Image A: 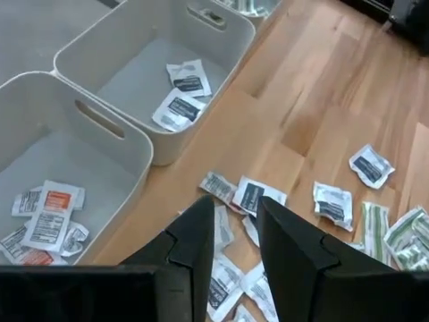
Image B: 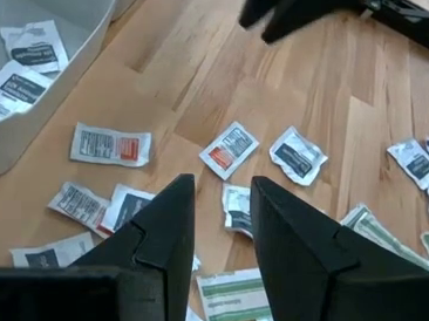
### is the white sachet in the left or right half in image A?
right

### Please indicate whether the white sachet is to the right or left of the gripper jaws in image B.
left

